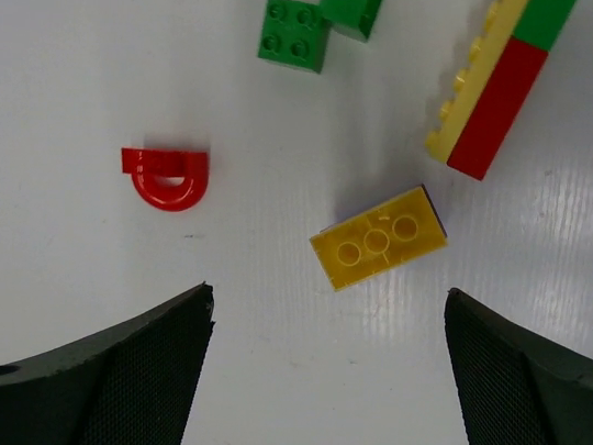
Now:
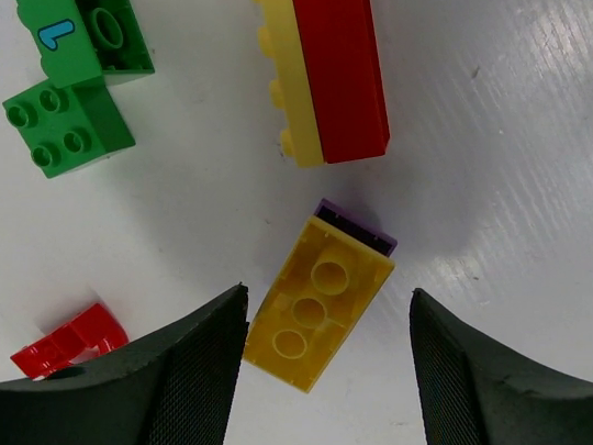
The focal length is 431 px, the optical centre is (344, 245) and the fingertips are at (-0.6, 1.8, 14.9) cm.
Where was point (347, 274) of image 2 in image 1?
[416, 233]
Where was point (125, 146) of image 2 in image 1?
[316, 71]
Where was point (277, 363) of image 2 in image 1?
[331, 261]
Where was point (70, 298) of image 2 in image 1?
[190, 136]
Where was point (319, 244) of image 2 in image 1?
[413, 205]
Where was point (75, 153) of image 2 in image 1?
[293, 55]
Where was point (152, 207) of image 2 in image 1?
[298, 117]
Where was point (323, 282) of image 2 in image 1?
[398, 229]
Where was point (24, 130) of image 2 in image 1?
[270, 20]
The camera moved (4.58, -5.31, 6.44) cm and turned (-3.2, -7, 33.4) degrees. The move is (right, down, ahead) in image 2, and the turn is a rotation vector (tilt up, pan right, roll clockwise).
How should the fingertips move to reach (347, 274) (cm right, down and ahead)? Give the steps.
Same point in image 1: (416, 233)
Lens distortion: small
Corrected for the turn = (416, 233) rotated by (3.2, 7, -33.4) degrees = (443, 155)
Disparity in y = 155 − 274 = -119 px
Pixels from centre = 155 − 245 = -90 px
Depth = (focal length × move down − pixels from centre × move ahead) / disparity = (431 × (-5.31) − (-90) × 6.44) / (-119) = (-2288.61 − (-579.6)) / (-119) = -1709.01 / (-119) = 14.4 cm
Right of the camera = (x − centre x) × depth / focal length = (347 − 344) × 14.4 / 431 = 0.1 cm
Down from the camera = (y − centre y) × depth / focal length = (274 − 245) × 14.4 / 431 = 1.0 cm
From the fingertips = (right, down, depth) − fingertips = (0.1, 1.0, 14.4) − (-0.6, 1.8, 14.9) = (0.7, -0.8, -0.5) cm
Would closing now pinch that exact spot? yes
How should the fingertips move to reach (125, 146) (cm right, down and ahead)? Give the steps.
Same point in image 1: (316, 71)
Lens distortion: small
Corrected for the turn = (316, 71) rotated by (3.2, 7, -33.4) degrees = (267, 76)
Disparity in x = 267 − 125 = 142 px
Pixels from centre = 267 − 344 = -77 px
Depth = (focal length × move right − pixels from centre × move ahead) / disparity = (431 × 4.58 − (-77) × 6.44) / 142 = (1973.98 − (-495.88)) / 142 = 2469.86 / 142 = 17.4 cm
Right of the camera = (x − centre x) × depth / focal length = (125 − 344) × 17.4 / 431 = -8.8 cm
Down from the camera = (y − centre y) × depth / focal length = (146 − 245) × 17.4 / 431 = -4.0 cm
From the fingertips = (right, down, depth) − fingertips = (-8.8, -4.0, 17.4) − (-0.6, 1.8, 14.9) = (-8.2, -5.8, 2.5) cm
Would closing now pinch that exact spot? no
